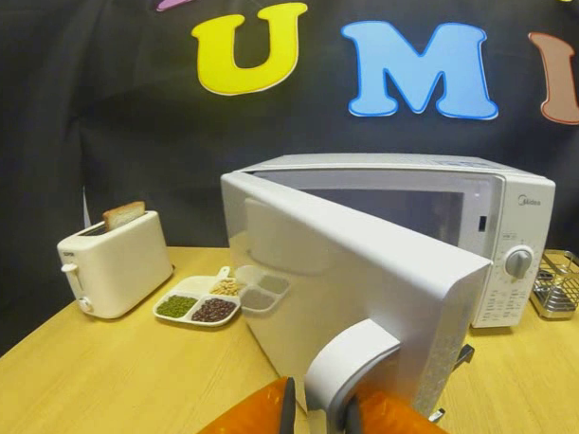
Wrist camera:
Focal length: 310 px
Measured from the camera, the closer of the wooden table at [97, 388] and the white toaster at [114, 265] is the wooden table.
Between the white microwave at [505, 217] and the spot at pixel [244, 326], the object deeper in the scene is the spot at pixel [244, 326].
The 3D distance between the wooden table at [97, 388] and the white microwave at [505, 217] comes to 58.4 cm.
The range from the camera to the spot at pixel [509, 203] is 28.8 cm.
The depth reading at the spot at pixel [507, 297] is 31.8 cm.
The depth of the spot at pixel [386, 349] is 10.7 cm.
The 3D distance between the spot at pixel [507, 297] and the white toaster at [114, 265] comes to 61.9 cm.
